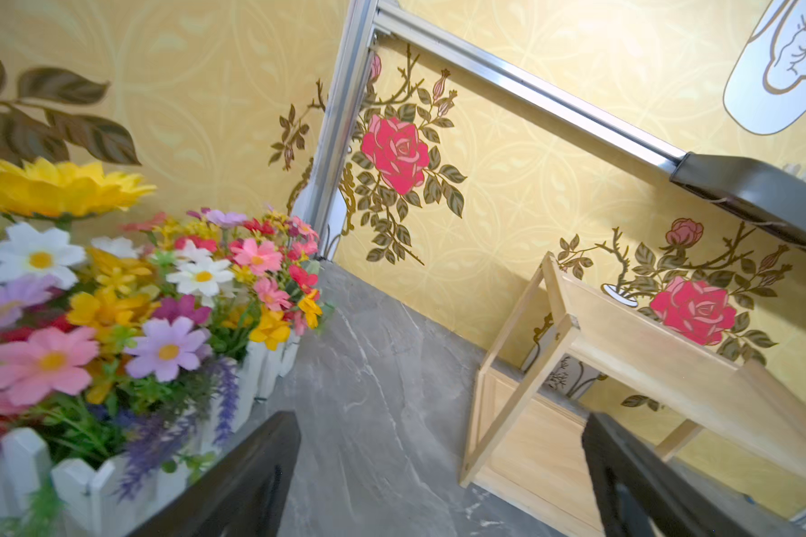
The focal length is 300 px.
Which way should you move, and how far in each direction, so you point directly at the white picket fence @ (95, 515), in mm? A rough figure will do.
Shift 181 millimeters left and 99 millimeters down.
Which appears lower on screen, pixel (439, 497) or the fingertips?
Pixel (439, 497) is lower in the shot.
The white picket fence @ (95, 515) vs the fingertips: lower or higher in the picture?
In the picture, the white picket fence @ (95, 515) appears lower than the fingertips.
